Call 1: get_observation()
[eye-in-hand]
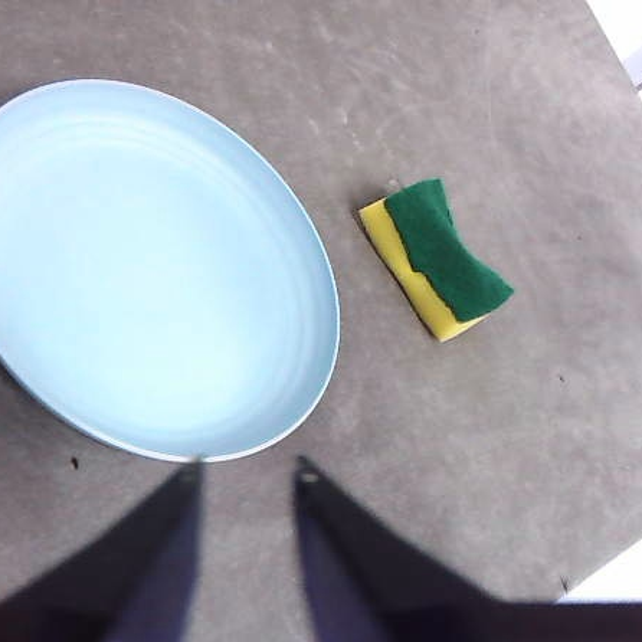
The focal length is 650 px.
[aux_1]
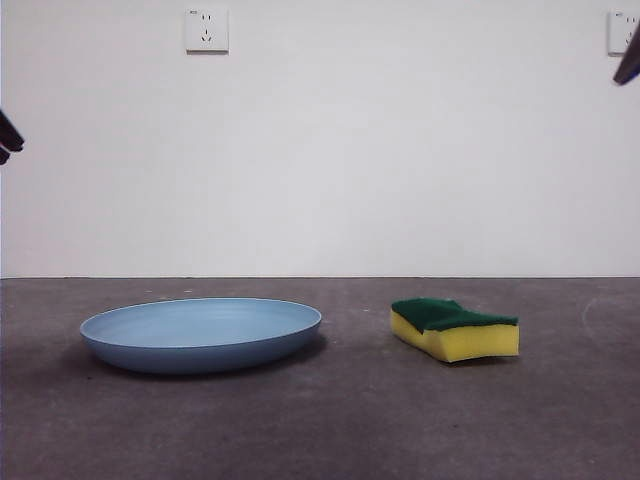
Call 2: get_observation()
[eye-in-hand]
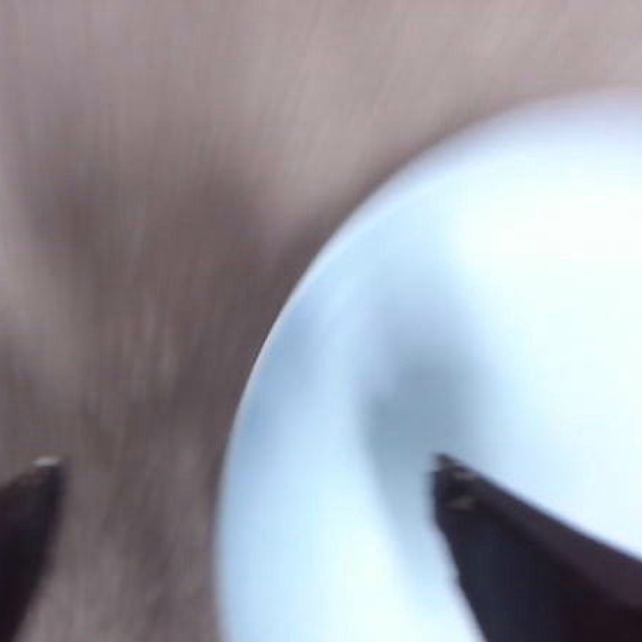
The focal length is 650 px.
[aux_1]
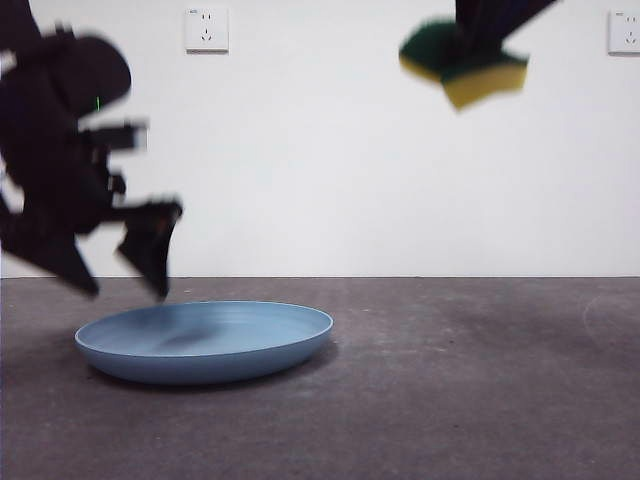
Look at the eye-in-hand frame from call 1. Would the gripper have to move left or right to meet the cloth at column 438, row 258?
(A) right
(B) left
A

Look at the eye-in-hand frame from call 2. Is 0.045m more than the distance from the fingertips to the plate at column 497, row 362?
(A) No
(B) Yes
A

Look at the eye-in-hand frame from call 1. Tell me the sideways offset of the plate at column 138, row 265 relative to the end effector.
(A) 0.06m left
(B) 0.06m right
A

